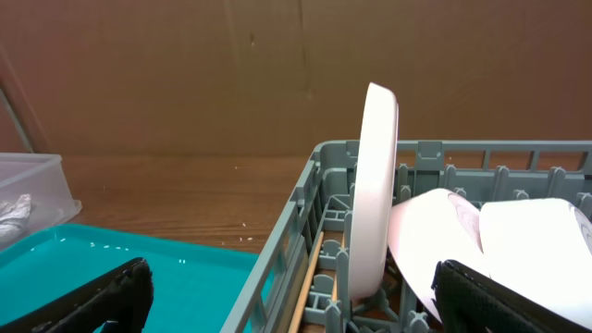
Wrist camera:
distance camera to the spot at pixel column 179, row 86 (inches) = 26.1
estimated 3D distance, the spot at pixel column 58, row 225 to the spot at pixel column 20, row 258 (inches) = 2.3
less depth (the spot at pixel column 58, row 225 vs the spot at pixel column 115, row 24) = spot at pixel column 58, row 225
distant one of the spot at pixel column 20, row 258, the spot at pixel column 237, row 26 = spot at pixel column 237, row 26
